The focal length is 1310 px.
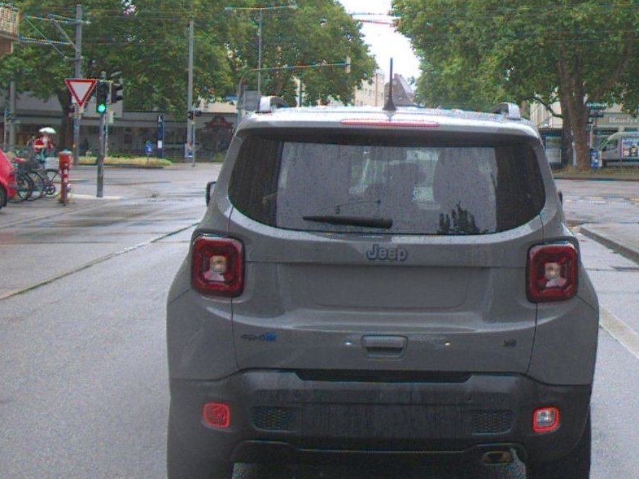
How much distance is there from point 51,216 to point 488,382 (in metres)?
25.0

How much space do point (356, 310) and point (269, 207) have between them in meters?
0.52

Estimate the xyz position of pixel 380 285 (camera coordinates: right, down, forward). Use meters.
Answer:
(0.23, 0.17, 4.99)

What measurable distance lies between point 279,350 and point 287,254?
1.12 ft

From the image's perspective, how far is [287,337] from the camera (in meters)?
4.99

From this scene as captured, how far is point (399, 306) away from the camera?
4970 mm

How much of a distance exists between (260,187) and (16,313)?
26.0 feet

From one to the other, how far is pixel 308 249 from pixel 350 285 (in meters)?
0.21

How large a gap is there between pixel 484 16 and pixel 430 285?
66.4 m

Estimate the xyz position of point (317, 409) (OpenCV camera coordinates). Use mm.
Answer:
(0, 598, 4958)

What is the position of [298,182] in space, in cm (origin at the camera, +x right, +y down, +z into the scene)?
(-8, -20, 494)

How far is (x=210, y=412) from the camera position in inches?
189

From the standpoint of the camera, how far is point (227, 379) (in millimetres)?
5056

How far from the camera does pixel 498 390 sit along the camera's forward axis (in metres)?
4.96

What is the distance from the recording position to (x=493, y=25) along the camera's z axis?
6934 centimetres

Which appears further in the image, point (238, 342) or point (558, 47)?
point (558, 47)

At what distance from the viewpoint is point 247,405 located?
5.02 metres

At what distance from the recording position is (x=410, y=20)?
72988mm

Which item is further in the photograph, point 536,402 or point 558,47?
point 558,47

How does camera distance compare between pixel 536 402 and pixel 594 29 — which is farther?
pixel 594 29

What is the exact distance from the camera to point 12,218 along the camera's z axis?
2766 cm
